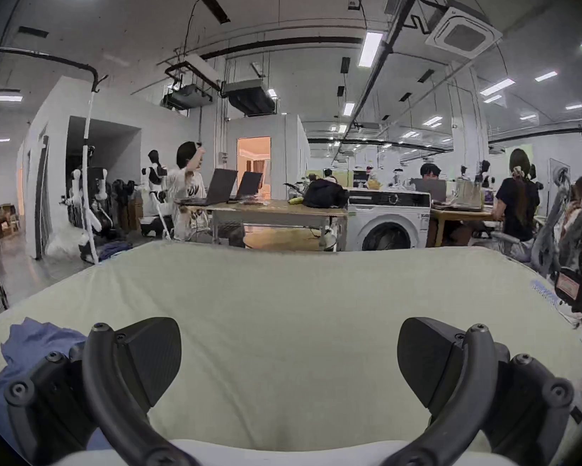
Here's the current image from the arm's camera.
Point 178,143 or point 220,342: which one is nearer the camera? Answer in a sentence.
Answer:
Of point 178,143 and point 220,342, the shallower in depth is point 220,342.
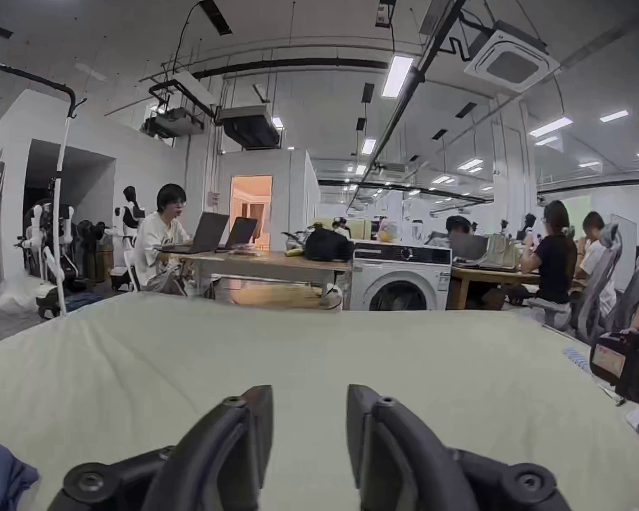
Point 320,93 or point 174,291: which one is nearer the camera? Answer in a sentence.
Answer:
Of point 320,93 and point 174,291, the shallower in depth is point 174,291.
